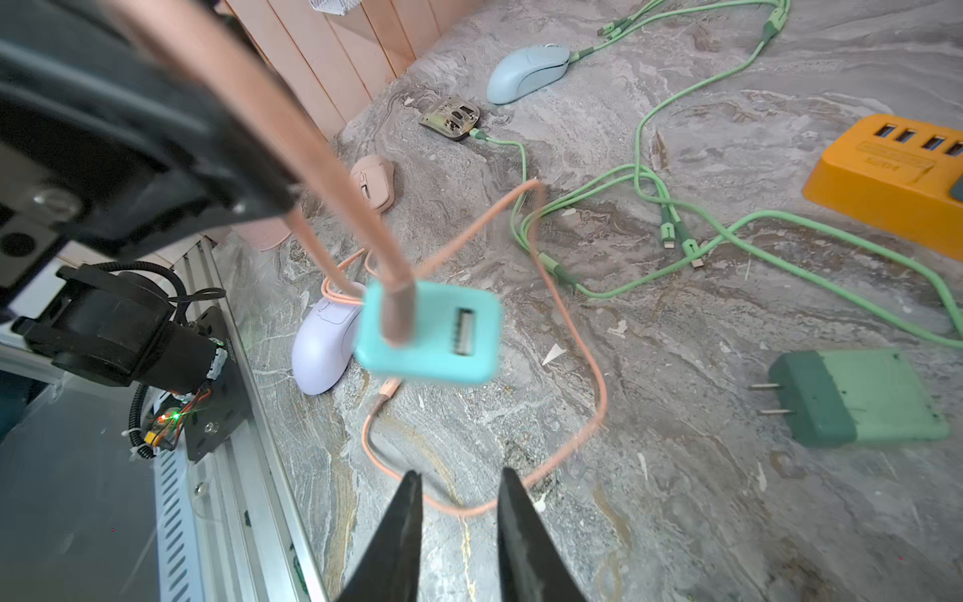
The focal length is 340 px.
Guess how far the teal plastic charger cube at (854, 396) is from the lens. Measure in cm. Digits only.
15.9
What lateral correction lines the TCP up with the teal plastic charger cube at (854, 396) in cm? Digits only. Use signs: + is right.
18.5
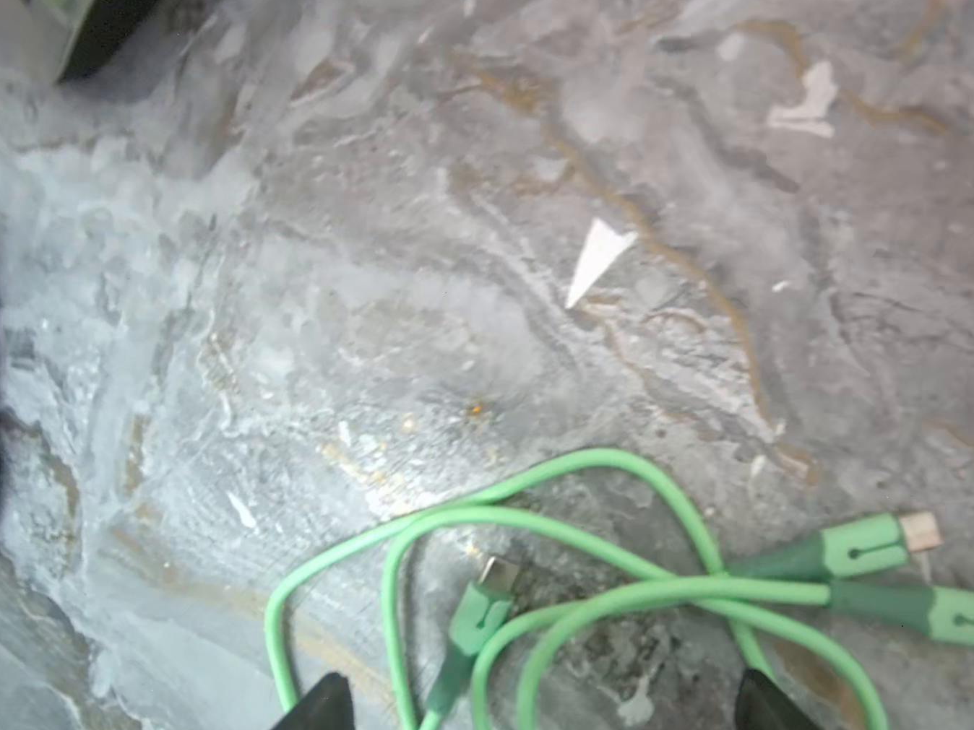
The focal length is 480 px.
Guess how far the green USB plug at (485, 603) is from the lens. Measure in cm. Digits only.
11.1
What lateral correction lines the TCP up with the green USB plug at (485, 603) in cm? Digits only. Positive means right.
-1.5
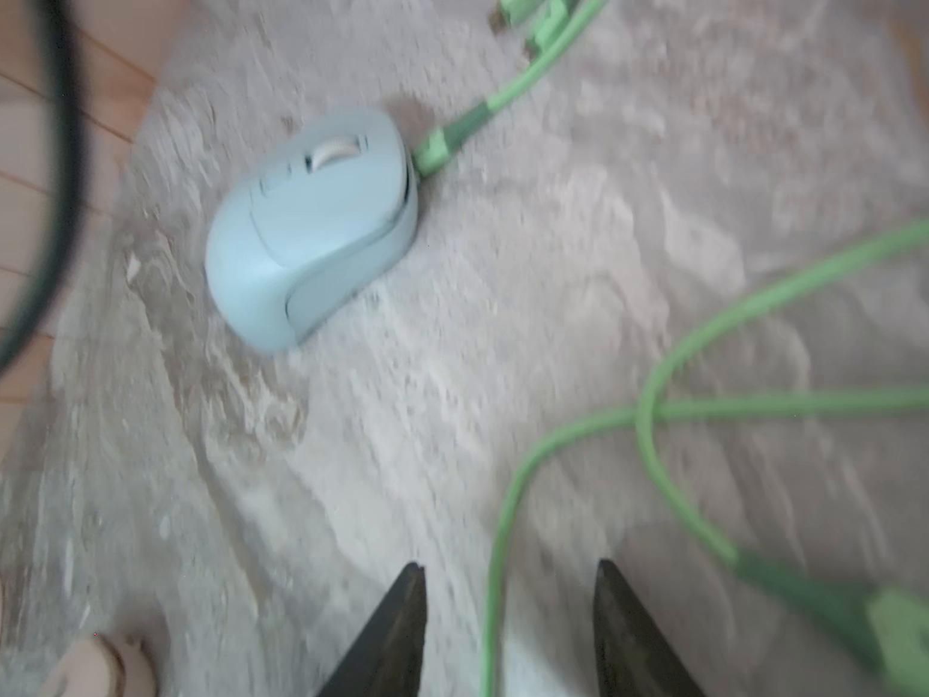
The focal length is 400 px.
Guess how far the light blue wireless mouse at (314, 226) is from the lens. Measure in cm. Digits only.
13.1
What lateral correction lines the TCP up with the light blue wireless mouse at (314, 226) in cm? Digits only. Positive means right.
-6.6
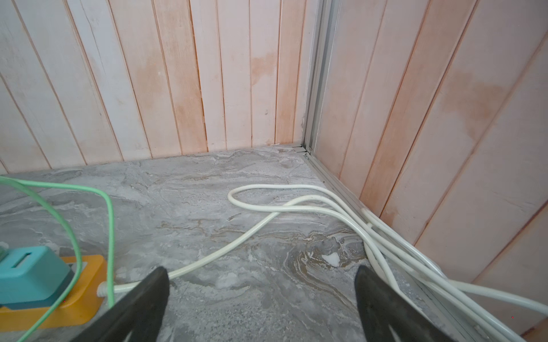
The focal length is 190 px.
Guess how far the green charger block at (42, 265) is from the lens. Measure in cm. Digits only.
15.4
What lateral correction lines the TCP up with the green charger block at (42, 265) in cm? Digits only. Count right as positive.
-17.8
